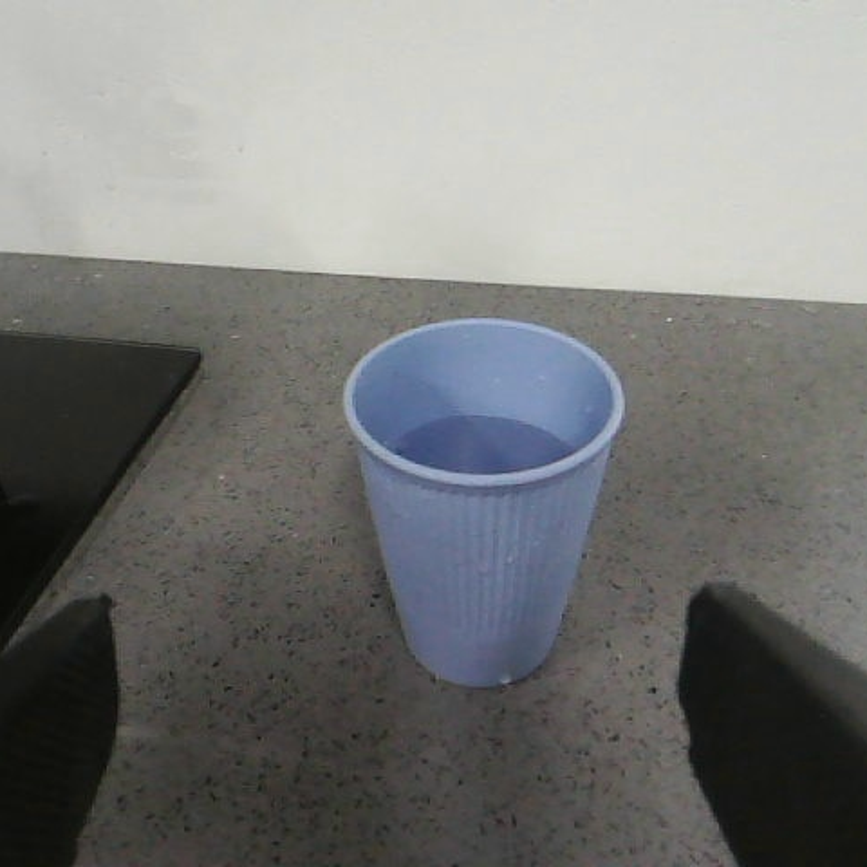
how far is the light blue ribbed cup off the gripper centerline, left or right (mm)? right by 21
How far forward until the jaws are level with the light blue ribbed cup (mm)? 113
